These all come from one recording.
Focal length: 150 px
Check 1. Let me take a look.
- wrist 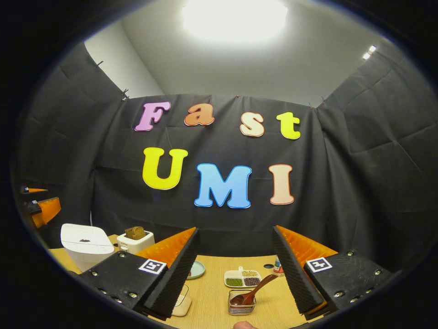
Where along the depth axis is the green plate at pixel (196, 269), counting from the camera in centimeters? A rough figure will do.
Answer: 52
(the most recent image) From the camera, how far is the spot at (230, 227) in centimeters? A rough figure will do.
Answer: 84
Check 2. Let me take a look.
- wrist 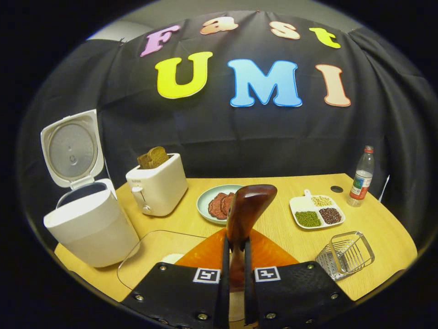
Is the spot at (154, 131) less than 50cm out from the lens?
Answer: nope
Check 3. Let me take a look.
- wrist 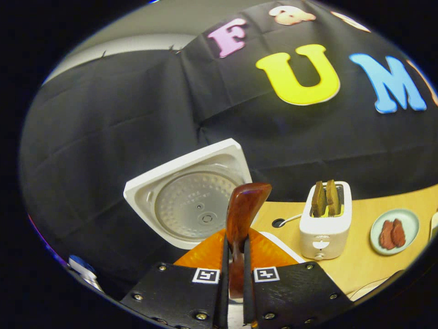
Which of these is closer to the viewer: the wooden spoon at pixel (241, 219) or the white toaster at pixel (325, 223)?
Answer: wooden spoon
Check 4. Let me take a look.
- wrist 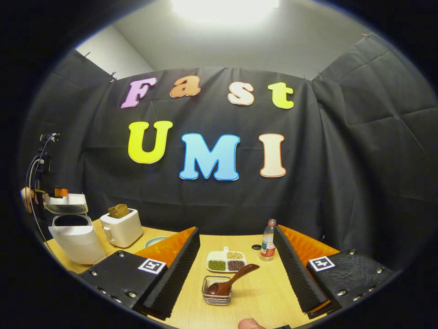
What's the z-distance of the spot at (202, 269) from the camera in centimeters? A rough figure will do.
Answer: 41
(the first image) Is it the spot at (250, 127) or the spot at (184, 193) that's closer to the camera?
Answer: spot at (184, 193)
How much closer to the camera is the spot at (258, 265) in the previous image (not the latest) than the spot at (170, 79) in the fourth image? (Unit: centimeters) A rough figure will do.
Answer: 85
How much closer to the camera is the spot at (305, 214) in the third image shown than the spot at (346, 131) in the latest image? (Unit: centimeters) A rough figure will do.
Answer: 29
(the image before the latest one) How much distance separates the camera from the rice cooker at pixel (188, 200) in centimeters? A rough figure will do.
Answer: 27
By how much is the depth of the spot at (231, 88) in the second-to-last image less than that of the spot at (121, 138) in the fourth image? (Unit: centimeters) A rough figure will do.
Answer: 22
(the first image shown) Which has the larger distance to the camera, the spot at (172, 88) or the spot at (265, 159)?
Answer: spot at (172, 88)
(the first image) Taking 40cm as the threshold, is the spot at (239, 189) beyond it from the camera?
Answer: yep
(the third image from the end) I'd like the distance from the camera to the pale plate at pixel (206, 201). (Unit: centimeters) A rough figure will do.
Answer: 49
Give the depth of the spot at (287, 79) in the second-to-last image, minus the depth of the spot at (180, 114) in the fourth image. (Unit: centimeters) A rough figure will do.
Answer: -45
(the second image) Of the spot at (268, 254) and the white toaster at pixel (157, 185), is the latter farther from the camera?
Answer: yep
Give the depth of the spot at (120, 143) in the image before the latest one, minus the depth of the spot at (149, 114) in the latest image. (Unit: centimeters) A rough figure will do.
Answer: -17
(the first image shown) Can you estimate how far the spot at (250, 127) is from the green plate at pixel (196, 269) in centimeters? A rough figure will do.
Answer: 110
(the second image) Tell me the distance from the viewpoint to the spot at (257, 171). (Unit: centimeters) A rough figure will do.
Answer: 72
